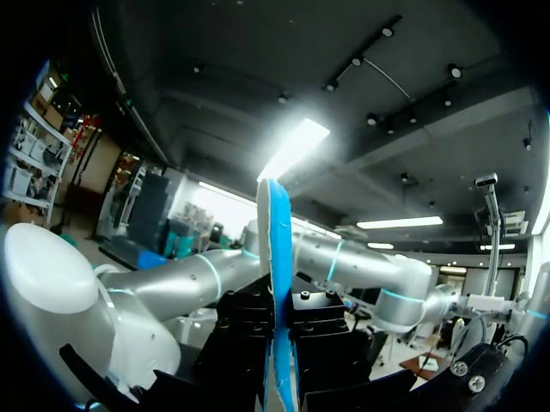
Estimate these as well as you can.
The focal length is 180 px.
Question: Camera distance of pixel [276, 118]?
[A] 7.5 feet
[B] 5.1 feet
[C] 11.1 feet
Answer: [A]

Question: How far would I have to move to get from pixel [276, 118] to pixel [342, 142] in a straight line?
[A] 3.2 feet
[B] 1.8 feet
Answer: [A]

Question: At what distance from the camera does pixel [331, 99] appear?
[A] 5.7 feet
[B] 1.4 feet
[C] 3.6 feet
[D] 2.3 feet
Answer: [A]

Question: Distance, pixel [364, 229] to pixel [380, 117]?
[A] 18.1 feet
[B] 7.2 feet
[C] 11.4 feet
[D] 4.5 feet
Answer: [C]

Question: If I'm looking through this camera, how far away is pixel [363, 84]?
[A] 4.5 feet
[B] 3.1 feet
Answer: [A]

